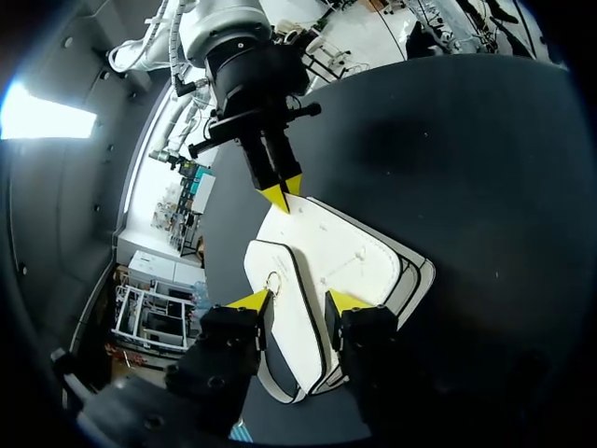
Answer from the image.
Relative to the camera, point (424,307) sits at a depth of 11 cm.
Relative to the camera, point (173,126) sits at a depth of 115 cm.
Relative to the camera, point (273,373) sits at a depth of 22 cm.
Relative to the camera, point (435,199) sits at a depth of 13 cm.
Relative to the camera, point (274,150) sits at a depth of 20 cm.
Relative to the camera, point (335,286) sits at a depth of 13 cm.
